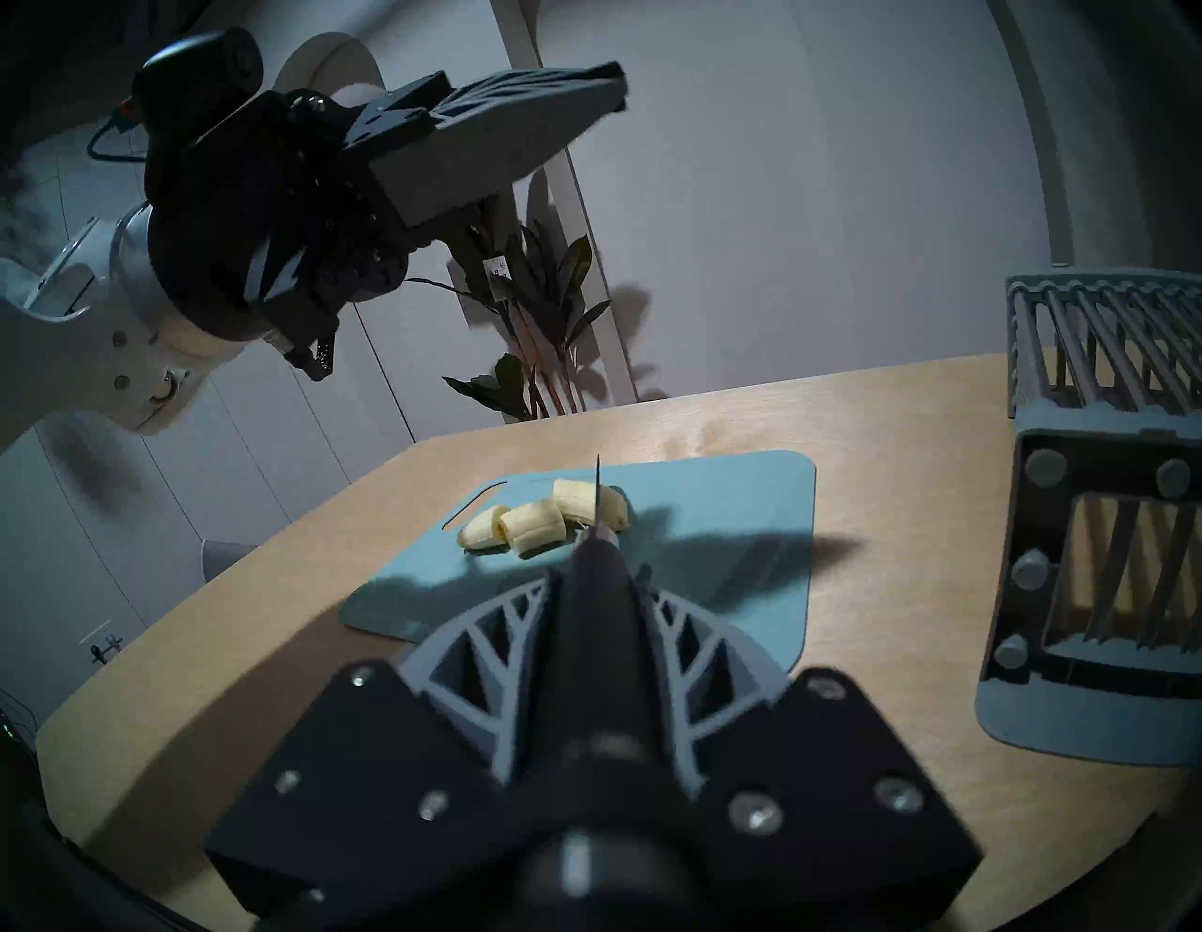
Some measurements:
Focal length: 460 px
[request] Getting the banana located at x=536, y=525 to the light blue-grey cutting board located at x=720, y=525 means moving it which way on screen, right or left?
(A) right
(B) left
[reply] (A) right
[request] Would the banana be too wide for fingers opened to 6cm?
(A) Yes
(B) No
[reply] (B) No
